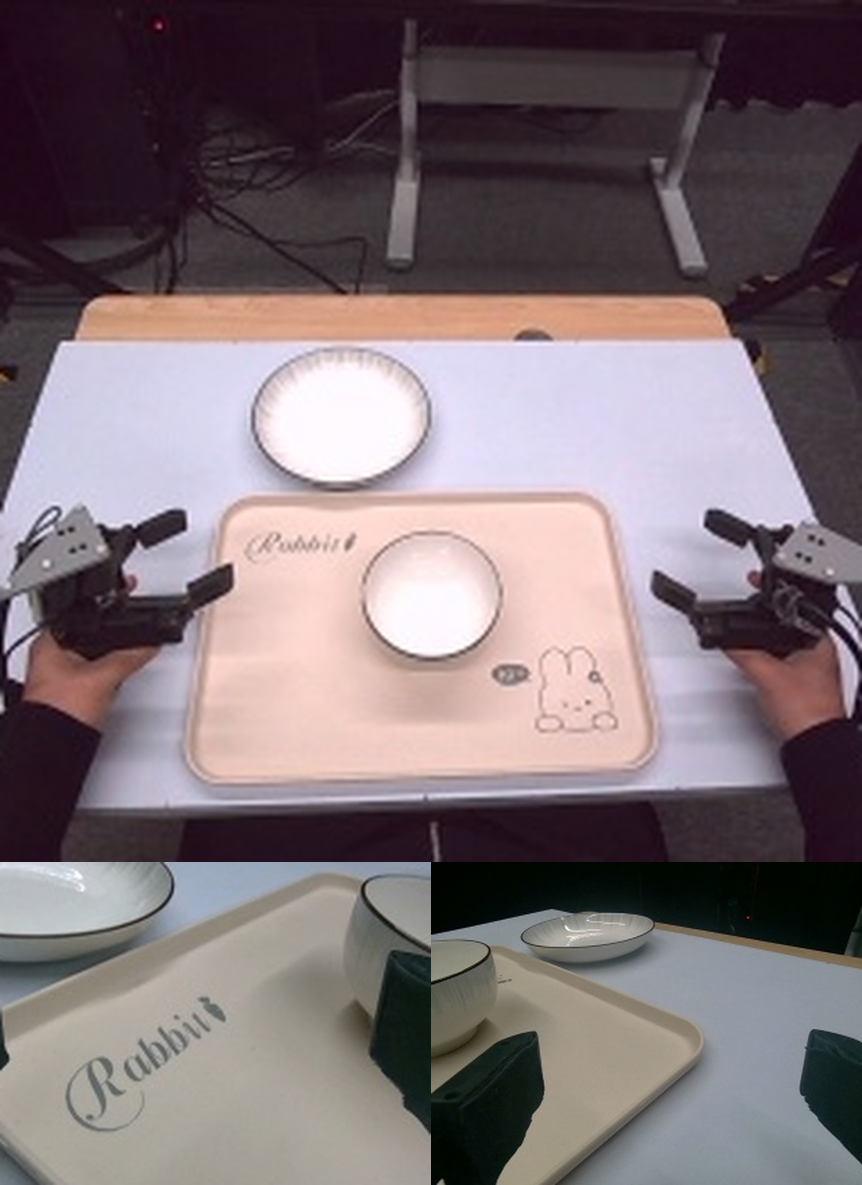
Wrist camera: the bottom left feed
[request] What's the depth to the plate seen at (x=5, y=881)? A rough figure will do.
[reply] Its depth is about 12 in.
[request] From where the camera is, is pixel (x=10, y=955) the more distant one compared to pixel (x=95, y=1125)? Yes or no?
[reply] Yes.
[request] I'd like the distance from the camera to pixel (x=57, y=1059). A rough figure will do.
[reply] It's 7 in away.
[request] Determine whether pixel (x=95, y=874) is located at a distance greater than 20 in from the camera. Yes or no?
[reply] No.
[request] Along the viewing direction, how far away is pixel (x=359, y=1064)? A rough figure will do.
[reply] That's 9 in.
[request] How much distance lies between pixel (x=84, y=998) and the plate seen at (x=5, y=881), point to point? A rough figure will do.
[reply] About 5 in.
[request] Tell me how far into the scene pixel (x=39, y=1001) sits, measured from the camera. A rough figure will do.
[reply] Approximately 8 in.
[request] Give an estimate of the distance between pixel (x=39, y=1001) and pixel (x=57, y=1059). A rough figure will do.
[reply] The distance is about 1 in.
